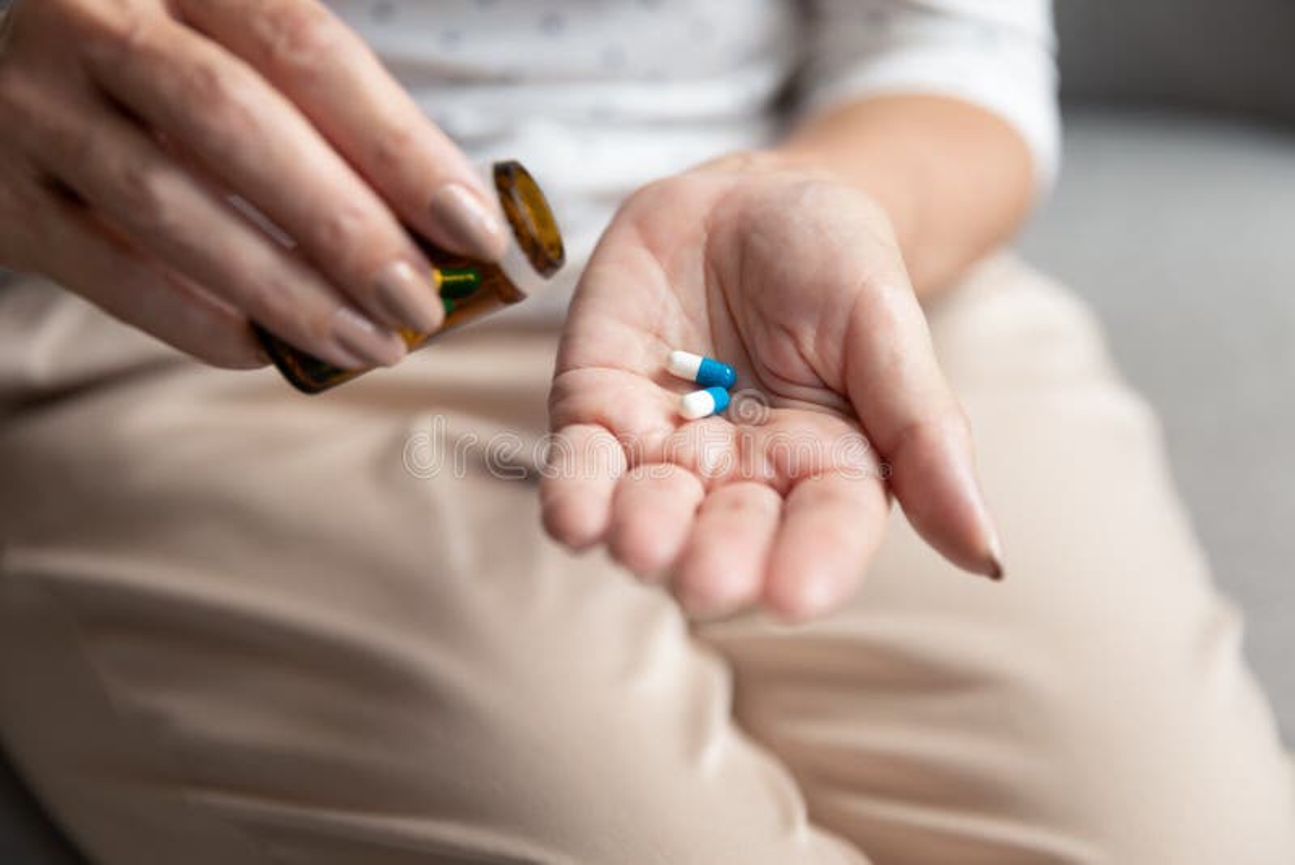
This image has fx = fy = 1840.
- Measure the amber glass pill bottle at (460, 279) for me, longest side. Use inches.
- 2.8 inches.
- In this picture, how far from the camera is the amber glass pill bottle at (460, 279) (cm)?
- 40.7 centimeters.
